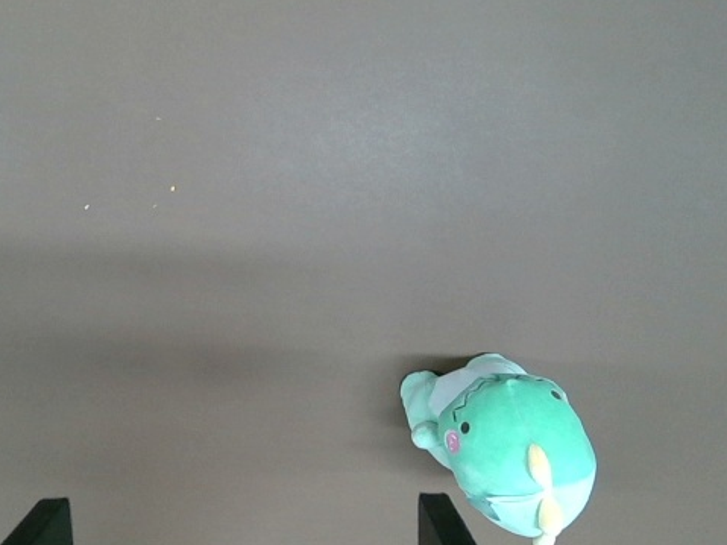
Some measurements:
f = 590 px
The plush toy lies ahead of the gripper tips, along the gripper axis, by 8.8 in.
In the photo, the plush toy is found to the right of the gripper.
